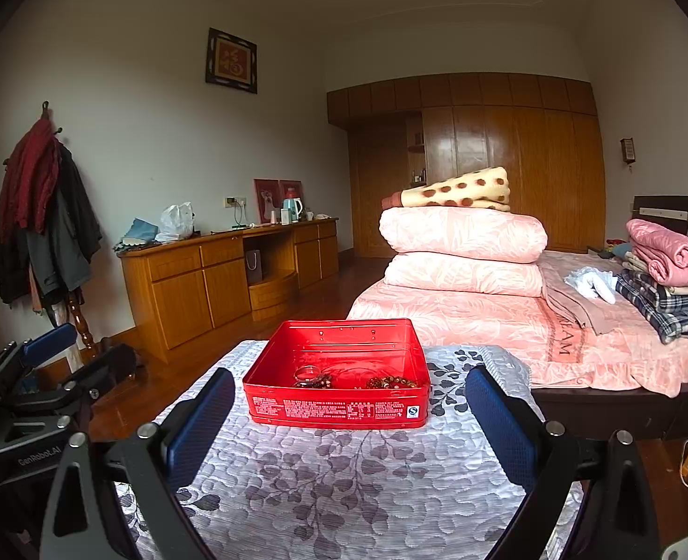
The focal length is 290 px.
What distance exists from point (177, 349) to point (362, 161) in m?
3.732

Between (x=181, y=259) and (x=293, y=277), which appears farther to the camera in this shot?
(x=293, y=277)

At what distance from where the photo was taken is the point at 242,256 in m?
2.000

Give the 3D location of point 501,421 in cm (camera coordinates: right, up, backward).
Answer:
(5.4, -4.8, -7.9)

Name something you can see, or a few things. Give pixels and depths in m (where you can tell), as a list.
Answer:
- red tin (338,380): 0.469 m
- clear ring-shaped bangle (306,374)
- brown bead string (391,381)

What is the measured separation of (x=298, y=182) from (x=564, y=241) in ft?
10.835

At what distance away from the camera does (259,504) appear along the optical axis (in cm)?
22.7

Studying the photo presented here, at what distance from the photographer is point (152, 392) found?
1179 millimetres

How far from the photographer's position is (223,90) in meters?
2.104

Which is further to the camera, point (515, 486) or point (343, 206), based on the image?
point (343, 206)

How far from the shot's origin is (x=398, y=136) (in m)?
3.805

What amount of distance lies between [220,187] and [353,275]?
181.8 centimetres

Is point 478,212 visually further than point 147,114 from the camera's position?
No

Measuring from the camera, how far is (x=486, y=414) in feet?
0.297

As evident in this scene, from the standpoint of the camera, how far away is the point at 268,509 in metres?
0.222

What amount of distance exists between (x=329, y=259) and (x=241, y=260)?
1.291m

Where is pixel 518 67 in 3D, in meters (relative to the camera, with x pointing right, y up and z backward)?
(2.156, 2.684, -2.351)

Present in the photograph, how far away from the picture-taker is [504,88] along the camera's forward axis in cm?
254.2
